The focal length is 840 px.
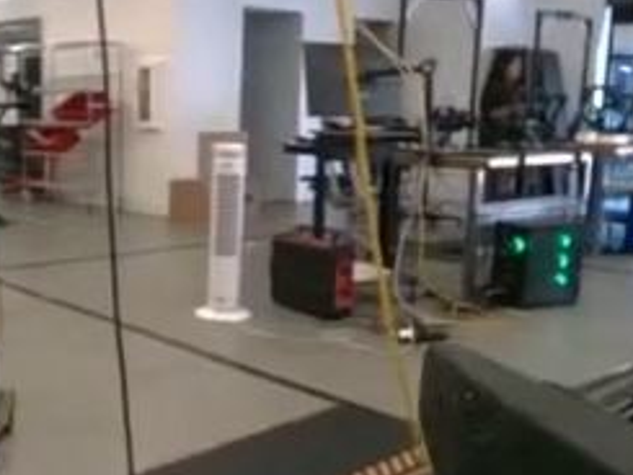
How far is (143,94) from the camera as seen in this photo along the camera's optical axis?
19.350 ft

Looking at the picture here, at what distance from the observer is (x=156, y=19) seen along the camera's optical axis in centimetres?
579.2

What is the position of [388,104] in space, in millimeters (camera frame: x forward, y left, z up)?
(4664, -356, 708)

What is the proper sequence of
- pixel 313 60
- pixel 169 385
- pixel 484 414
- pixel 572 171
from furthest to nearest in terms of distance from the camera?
pixel 572 171
pixel 313 60
pixel 169 385
pixel 484 414

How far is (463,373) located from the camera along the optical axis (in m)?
0.103

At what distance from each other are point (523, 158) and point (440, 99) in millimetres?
590

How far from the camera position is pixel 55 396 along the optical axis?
2.968 m

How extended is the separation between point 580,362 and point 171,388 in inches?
64.73

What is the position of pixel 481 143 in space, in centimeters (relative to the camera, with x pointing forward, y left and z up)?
(493.8, -87.4, 51.9)

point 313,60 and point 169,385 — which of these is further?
point 313,60

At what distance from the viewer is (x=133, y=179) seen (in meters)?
5.981

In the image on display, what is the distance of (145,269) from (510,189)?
2.101 m

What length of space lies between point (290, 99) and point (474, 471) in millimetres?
5995

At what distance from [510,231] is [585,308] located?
1.743ft

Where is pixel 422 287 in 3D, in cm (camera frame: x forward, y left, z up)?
(455.6, -51.8, -26.4)

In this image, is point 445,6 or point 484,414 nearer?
point 484,414

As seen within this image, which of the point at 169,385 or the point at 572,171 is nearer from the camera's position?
the point at 169,385

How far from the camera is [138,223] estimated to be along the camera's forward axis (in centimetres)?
610.7

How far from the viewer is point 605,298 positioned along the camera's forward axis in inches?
183.25

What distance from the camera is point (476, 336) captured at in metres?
3.901

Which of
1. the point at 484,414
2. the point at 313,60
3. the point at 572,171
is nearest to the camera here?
the point at 484,414

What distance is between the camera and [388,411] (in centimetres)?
306.9

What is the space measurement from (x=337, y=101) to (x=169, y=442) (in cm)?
227.9
